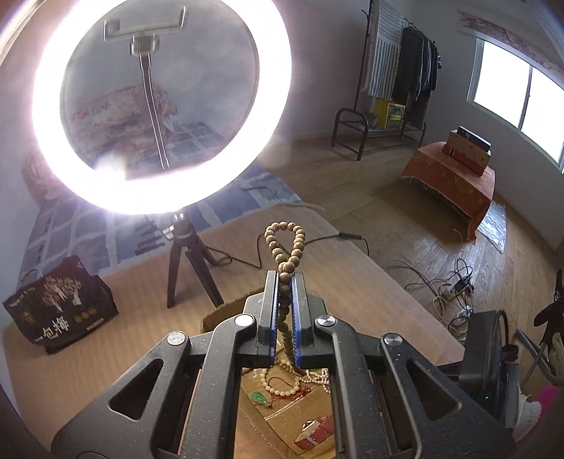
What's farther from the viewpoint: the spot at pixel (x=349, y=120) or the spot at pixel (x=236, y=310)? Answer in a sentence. Between the spot at pixel (x=349, y=120) and the spot at pixel (x=236, y=310), the more distant from the lens is the spot at pixel (x=349, y=120).
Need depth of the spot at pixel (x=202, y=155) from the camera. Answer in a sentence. The depth of the spot at pixel (x=202, y=155) is 19.8cm.
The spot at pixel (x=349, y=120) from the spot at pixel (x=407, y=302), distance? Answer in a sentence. distance from the spot at pixel (x=349, y=120) to the spot at pixel (x=407, y=302) is roughly 192.4cm
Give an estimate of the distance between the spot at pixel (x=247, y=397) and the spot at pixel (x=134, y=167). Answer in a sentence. The Euclidean distance from the spot at pixel (x=247, y=397) to the spot at pixel (x=134, y=167) measures 32.0cm.
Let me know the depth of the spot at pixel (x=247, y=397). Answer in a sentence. The spot at pixel (x=247, y=397) is at a depth of 23.0cm.
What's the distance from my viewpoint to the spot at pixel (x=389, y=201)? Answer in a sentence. Measured from the camera, the spot at pixel (x=389, y=201) is 123.9cm away.
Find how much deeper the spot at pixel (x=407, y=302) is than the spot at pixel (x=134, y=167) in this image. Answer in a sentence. The front-to-back separation from the spot at pixel (x=134, y=167) back to the spot at pixel (x=407, y=302) is 20.8cm.
